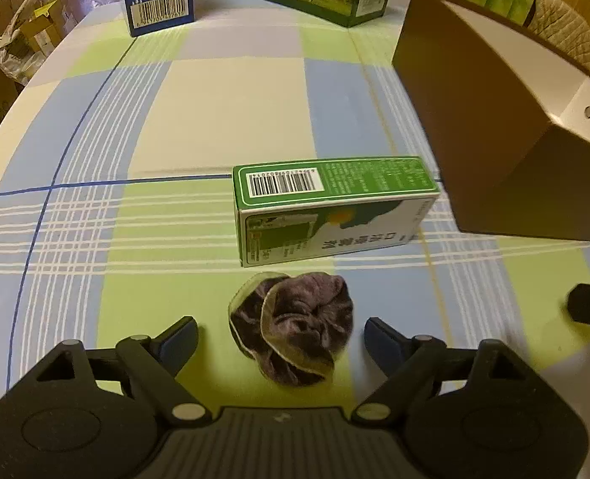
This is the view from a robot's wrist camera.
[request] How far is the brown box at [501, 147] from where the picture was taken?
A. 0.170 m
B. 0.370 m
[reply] A. 0.170 m
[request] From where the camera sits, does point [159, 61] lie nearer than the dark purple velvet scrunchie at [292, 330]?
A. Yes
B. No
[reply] B. No
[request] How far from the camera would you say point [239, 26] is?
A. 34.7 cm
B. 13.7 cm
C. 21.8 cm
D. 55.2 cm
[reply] A. 34.7 cm
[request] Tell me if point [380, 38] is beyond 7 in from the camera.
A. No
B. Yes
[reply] B. Yes
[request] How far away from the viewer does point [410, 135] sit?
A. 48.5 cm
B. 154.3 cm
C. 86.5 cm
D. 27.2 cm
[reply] D. 27.2 cm
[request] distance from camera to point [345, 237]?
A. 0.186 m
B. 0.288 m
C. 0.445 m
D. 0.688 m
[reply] A. 0.186 m
